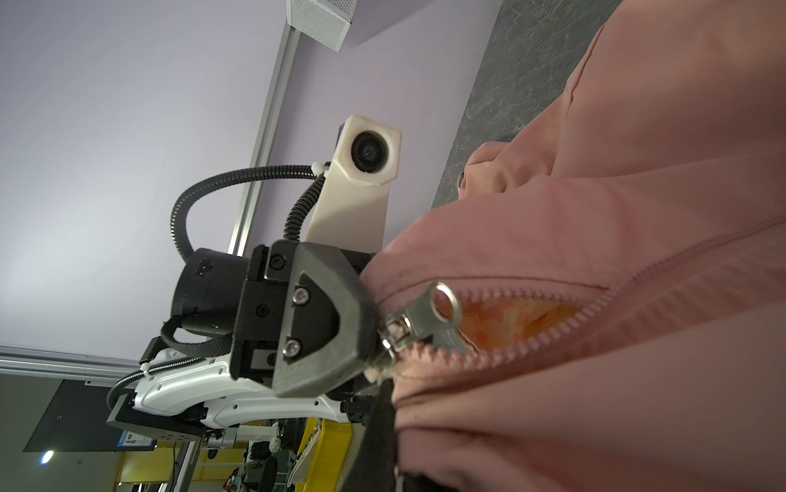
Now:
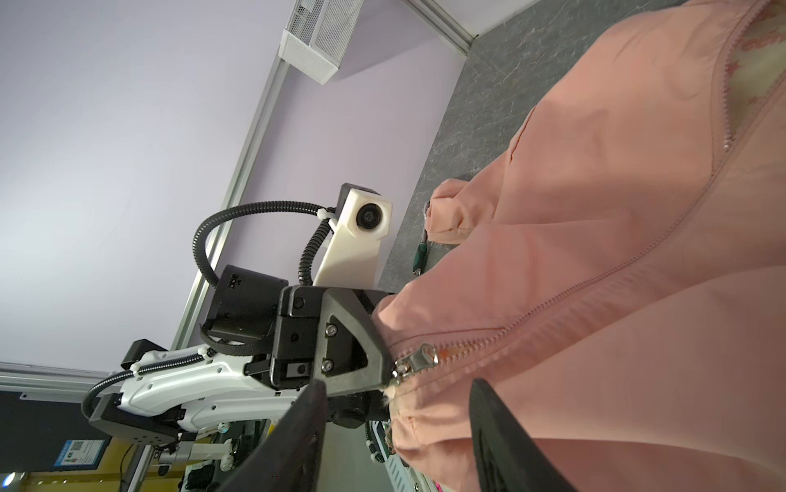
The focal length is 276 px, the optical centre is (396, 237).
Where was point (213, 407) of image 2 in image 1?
[234, 406]
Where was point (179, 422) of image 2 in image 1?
[203, 421]
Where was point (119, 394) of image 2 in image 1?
[133, 394]
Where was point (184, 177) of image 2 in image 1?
[204, 166]
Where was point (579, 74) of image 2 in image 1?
out of view
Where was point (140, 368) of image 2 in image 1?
[150, 367]
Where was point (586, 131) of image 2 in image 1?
[694, 35]
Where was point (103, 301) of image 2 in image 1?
[141, 295]
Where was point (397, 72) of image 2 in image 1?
[421, 28]
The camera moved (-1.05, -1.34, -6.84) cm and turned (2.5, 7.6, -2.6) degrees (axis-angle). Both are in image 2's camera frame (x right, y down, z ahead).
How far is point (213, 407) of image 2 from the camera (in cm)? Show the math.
In image 1: (234, 406)
Lens distortion: small, but non-square pixels can throw off triangulation
Depth by eye ≈ 38.9 cm
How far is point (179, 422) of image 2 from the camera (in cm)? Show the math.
In image 1: (203, 421)
Lens distortion: small, but non-square pixels can throw off triangulation
Depth by eye ≈ 38.0 cm
